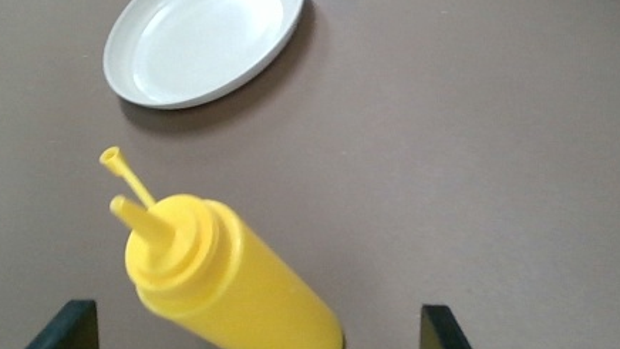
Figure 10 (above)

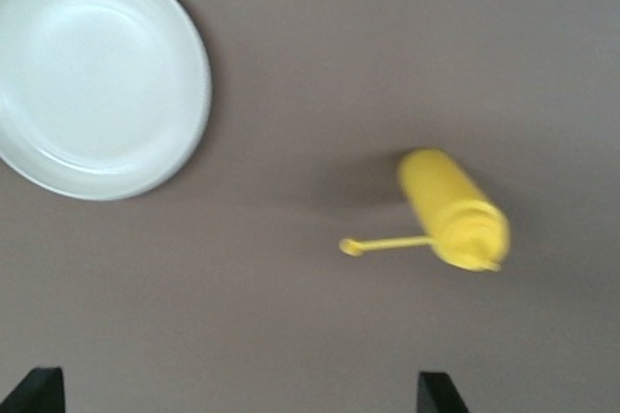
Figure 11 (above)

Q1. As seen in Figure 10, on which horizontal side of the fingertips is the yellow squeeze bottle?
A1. left

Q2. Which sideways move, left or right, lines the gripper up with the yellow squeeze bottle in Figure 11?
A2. right

